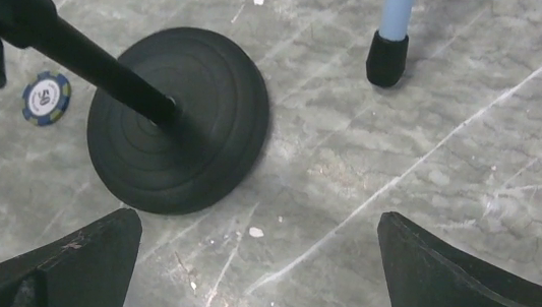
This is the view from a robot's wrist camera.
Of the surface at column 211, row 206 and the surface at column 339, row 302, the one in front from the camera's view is the surface at column 339, row 302.
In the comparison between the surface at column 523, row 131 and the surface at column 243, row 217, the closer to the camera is the surface at column 523, row 131.
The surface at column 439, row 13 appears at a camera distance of 9.4 inches.
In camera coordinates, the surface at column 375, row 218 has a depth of 8.7 inches.
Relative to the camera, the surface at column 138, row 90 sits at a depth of 8.8 inches.
